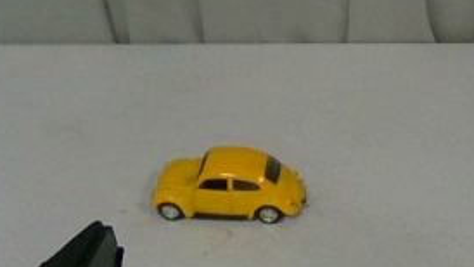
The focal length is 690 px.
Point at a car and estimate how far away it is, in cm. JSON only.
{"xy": [234, 181], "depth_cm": 44.0}
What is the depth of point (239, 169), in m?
0.443
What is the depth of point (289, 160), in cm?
52.8
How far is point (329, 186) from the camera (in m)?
0.501
